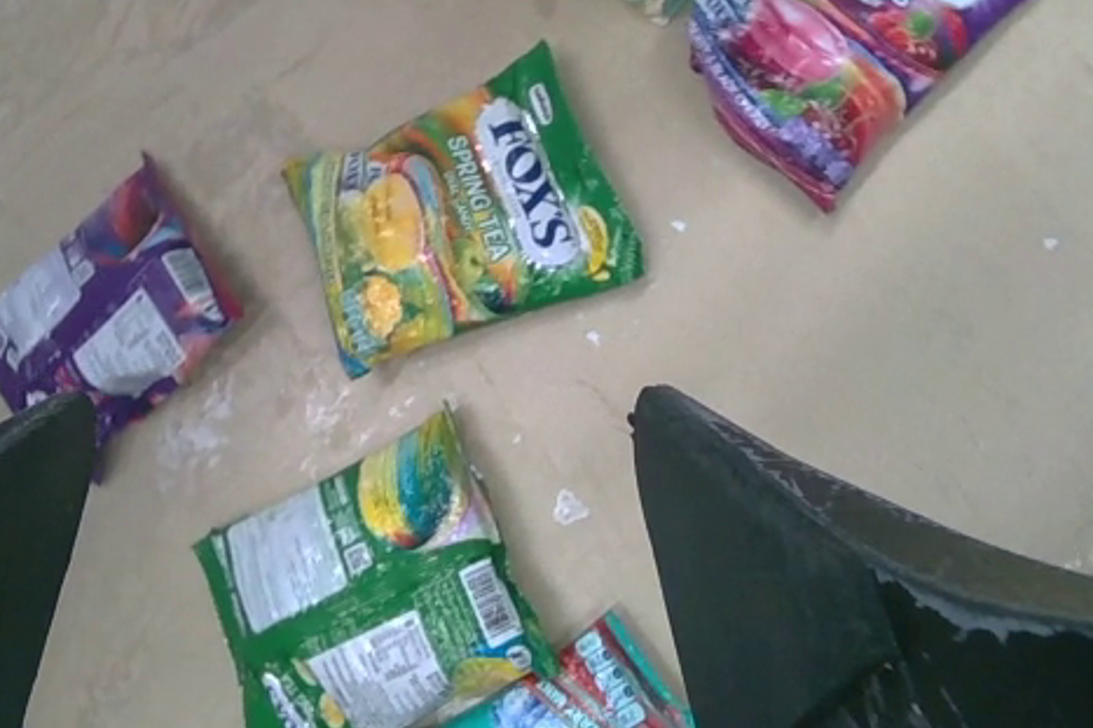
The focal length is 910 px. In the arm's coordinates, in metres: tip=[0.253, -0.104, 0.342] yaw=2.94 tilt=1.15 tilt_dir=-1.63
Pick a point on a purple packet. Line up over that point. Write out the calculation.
Purple packet: at (127, 305)
Where the gripper would land: (593, 491)
Gap right in the image ≈ -0.248 m
Gap up in the image ≈ 0.103 m
Image right, in the arm's axes = (cos(yaw), sin(yaw)) = (cos(2.94), sin(2.94)) = (-0.980, 0.200)
Image up, in the arm's axes = (-sin(yaw), cos(yaw)) = (-0.200, -0.980)
Move = gap right × image right + gap up × image up = -0.248 × (-0.980, 0.200) + 0.103 × (-0.200, -0.980) = (0.222, -0.151) m
New position = tip + move = (0.253, -0.104) + (0.222, -0.151) = (0.475, -0.255) m
Length of the move = √(0.222² + (-0.151)²) = 0.268 m
Already lined up (within 0.02 m)? 0.268 ≥ 0.02, so no
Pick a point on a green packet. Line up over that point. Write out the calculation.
Green packet: at (370, 607)
Where the gripper would land: (593, 491)
Gap right in the image ≈ -0.103 m
Gap up in the image ≈ -0.054 m
Image right, in the arm's axes = (cos(yaw), sin(yaw)) = (cos(2.94), sin(2.94)) = (-0.980, 0.200)
Image up, in the arm's axes = (-sin(yaw), cos(yaw)) = (-0.200, -0.980)
Move = gap right × image right + gap up × image up = -0.103 × (-0.980, 0.200) + (-0.054) × (-0.200, -0.980) = (0.112, 0.032) m
New position = tip + move = (0.253, -0.104) + (0.112, 0.032) = (0.365, -0.072) m
Length of the move = √(0.112² + 0.032²) = 0.116 m
Already lined up (within 0.02 m)? 0.116 ≥ 0.02, so no
